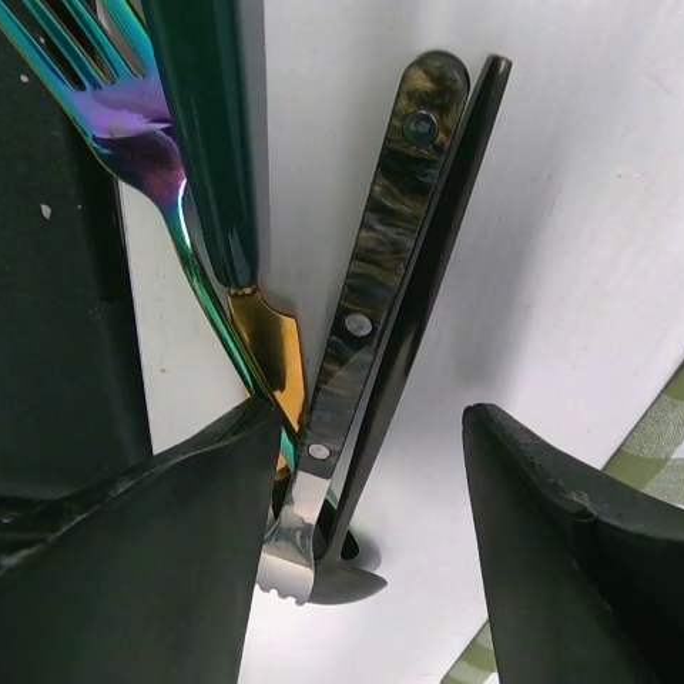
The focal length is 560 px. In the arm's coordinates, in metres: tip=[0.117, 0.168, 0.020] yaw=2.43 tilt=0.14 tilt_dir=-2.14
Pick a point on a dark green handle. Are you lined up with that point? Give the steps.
Dark green handle: pixel (204, 128)
Where the gripper would land: (368, 406)
Error right in the picture ≈ -0.028 m
Error up in the picture ≈ 0.075 m
Picture right, in the arm's axes = (cos(yaw), sin(yaw)) = (cos(2.43), sin(2.43)) = (-0.757, 0.653)
Picture up, in the arm's axes = (-sin(yaw), cos(yaw)) = (-0.653, -0.757)
Move = error right · picture right + error up · picture up = -0.028 · (-0.757, 0.653) + 0.075 · (-0.653, -0.757) = (-0.028, -0.075) m
New position = tip + move = (0.117, 0.168) + (-0.028, -0.075) = (0.089, 0.093) m
Length of the move = √((-0.028)² + (-0.075)²) = 0.080 m
Lined up (within 0.02 m)? 0.080 ≥ 0.02, so no
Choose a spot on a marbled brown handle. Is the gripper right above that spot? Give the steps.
Marbled brown handle: pixel (382, 244)
Where the gripper would land: (368, 406)
Error right in the picture ≈ 0.004 m
Error up in the picture ≈ 0.051 m
Picture right, in the arm's axes = (cos(yaw), sin(yaw)) = (cos(2.43), sin(2.43)) = (-0.757, 0.653)
Picture up, in the arm's axes = (-sin(yaw), cos(yaw)) = (-0.653, -0.757)
Move = error right · picture right + error up · picture up = 0.004 · (-0.757, 0.653) + 0.051 · (-0.653, -0.757) = (-0.036, -0.036) m
New position = tip + move = (0.117, 0.168) + (-0.036, -0.036) = (0.081, 0.132) m
Length of the move = √((-0.036)² + (-0.036)²) = 0.051 m
Lined up (within 0.02 m)? 0.051 ≥ 0.02, so no
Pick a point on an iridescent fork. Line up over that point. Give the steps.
Iridescent fork: pixel (140, 114)
Where the gripper would land: (368, 406)
Error right in the picture ≈ -0.042 m
Error up in the picture ≈ 0.075 m
Picture right, in the arm's axes = (cos(yaw), sin(yaw)) = (cos(2.43), sin(2.43)) = (-0.757, 0.653)
Picture up, in the arm's axes = (-sin(yaw), cos(yaw)) = (-0.653, -0.757)
Move = error right · picture right + error up · picture up = -0.042 · (-0.757, 0.653) + 0.075 · (-0.653, -0.757) = (-0.017, -0.084) m
New position = tip + move = (0.117, 0.168) + (-0.017, -0.084) = (0.100, 0.084) m
Length of the move = √((-0.017)² + (-0.084)²) = 0.086 m
Lined up to begin with (within 0.02 m)? 0.086 ≥ 0.02, so no
